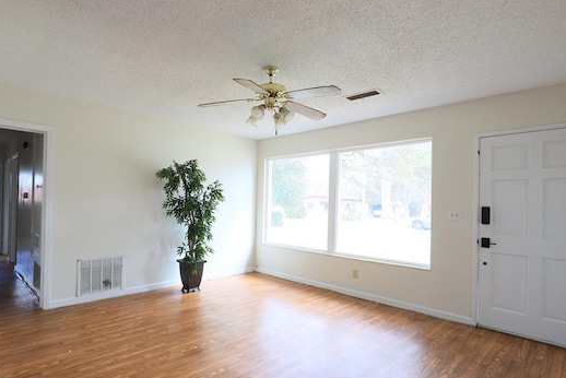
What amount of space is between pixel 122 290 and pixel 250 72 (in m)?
3.45

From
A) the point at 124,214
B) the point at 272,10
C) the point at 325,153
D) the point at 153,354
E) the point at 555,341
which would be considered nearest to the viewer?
the point at 272,10

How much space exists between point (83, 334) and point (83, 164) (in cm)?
214

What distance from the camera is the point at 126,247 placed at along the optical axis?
178 inches

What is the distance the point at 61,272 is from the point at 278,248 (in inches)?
134

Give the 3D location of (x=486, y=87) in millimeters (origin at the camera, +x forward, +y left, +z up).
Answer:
(3642, -2102, 1045)

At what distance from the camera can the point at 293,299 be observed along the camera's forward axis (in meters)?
4.59

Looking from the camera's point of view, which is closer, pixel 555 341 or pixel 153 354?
pixel 153 354

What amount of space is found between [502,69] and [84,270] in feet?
16.8

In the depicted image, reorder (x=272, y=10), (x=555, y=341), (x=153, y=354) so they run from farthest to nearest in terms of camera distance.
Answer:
(x=555, y=341) → (x=153, y=354) → (x=272, y=10)

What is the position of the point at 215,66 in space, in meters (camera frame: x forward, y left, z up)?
(3.03, 0.63, 1.13)

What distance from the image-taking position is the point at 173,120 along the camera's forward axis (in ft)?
16.6

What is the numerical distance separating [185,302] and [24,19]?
345 cm

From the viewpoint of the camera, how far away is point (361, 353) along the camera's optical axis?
305 cm

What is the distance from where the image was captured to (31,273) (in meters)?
4.69

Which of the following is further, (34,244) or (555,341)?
(34,244)

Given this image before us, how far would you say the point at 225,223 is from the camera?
5845mm

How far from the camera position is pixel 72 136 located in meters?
4.04

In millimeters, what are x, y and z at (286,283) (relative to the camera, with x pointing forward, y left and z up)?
(5512, -51, -1590)

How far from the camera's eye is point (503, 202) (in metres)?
3.84

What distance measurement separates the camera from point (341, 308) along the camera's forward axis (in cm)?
431

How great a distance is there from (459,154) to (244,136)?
3.49 metres
